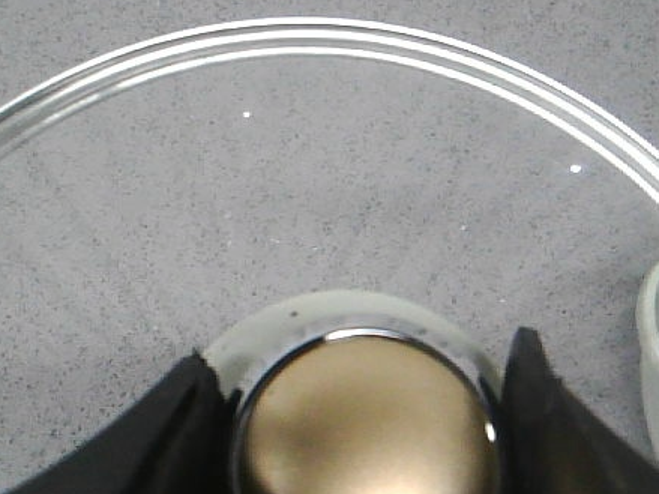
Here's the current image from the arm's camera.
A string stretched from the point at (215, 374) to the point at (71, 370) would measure 33.7cm.
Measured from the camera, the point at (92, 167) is 48.0cm away.
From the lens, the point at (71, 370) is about 42.3cm away.
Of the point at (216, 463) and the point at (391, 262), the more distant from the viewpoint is the point at (391, 262).
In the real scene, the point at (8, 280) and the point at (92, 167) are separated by 8.5cm, point to point.
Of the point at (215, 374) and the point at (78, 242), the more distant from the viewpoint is the point at (78, 242).
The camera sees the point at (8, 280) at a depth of 44.9cm.
